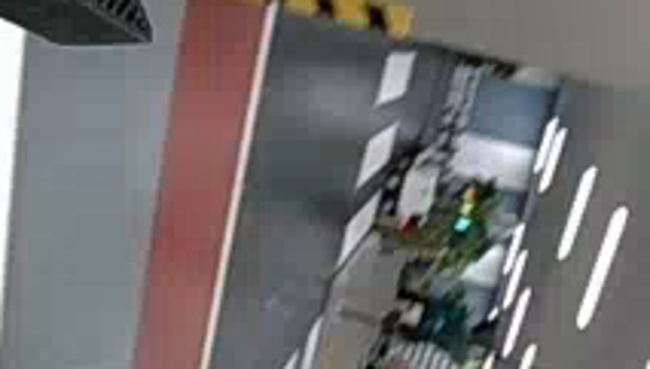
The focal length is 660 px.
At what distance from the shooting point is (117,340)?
2.62 metres

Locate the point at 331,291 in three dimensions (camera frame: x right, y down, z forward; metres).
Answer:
(0.083, 1.180, 7.258)

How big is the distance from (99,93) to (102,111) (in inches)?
2.84

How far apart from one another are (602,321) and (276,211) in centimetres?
348.8

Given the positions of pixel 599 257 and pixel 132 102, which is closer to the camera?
pixel 132 102

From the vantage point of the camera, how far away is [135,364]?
3.12 meters

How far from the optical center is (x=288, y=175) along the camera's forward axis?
448.6 cm

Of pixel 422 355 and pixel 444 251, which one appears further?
pixel 422 355

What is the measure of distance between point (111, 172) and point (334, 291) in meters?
5.29

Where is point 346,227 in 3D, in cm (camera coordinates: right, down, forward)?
(24.8, 46.8, 716.4)

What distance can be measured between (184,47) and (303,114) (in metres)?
1.80

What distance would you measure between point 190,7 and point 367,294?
24.379 feet

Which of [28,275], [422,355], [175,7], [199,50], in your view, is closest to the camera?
[28,275]

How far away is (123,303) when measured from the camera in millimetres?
2596

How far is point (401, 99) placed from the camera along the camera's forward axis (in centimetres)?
874.5

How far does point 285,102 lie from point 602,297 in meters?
4.00

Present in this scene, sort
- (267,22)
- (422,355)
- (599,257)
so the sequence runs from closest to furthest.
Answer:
1. (267,22)
2. (599,257)
3. (422,355)

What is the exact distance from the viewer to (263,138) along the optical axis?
12.612 ft

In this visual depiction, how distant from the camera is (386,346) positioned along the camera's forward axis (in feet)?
40.22

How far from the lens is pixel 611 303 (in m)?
5.84

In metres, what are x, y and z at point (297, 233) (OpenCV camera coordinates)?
(-0.199, 0.381, 5.137)

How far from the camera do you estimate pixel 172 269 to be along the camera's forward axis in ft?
10.43

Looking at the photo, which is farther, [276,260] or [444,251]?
[444,251]
